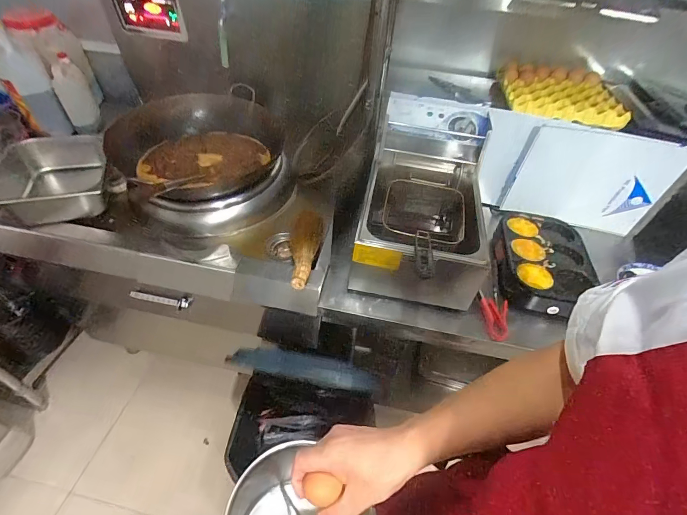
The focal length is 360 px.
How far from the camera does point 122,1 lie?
1118mm

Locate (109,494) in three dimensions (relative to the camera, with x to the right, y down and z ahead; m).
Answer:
(-0.800, 0.811, 1.221)

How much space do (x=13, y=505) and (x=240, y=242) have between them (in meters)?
1.172

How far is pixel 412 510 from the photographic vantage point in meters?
0.413

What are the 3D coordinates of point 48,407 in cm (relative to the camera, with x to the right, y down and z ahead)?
(-111.1, 56.6, 134.9)

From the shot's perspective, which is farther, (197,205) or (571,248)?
(197,205)

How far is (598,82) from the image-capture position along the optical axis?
111.0 centimetres

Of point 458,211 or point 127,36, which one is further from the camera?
point 127,36

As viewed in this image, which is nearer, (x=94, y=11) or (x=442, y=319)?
(x=442, y=319)

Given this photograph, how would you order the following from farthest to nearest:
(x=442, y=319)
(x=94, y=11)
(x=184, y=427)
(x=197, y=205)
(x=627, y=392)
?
(x=184, y=427), (x=94, y=11), (x=197, y=205), (x=442, y=319), (x=627, y=392)

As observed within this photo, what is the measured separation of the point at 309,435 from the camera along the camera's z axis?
1236 millimetres

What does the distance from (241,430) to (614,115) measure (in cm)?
143.8

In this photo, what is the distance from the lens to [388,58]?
1.278 meters

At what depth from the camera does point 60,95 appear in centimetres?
116.2

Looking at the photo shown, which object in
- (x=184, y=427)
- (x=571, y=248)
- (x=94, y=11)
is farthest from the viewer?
(x=184, y=427)

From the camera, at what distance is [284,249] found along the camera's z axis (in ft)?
3.542

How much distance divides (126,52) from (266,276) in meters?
1.077

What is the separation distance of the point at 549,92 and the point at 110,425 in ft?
6.172

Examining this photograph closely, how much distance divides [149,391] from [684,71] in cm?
206.8

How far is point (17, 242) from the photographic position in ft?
3.034

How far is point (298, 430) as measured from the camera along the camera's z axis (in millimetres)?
1223

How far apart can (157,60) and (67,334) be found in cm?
109.2

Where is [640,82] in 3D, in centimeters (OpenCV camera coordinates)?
(89.3, -52.6, 107.6)
